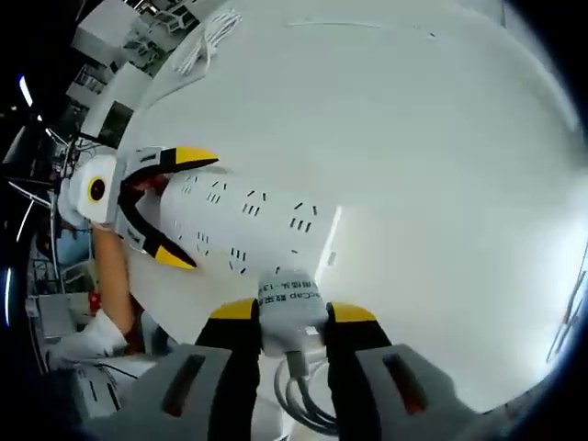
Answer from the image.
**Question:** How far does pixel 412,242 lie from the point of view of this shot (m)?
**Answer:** About 0.144 meters.

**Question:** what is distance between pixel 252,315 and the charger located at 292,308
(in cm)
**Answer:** Approximately 2.0 centimeters.

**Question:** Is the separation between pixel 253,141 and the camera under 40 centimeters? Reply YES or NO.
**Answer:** YES.

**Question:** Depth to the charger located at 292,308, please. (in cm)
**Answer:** Roughly 8.7 centimeters from the viewpoint.

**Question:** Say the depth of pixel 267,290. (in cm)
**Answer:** Roughly 10.5 centimeters from the viewpoint.

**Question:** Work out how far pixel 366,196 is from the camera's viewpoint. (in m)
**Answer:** The camera is 0.160 meters from pixel 366,196.

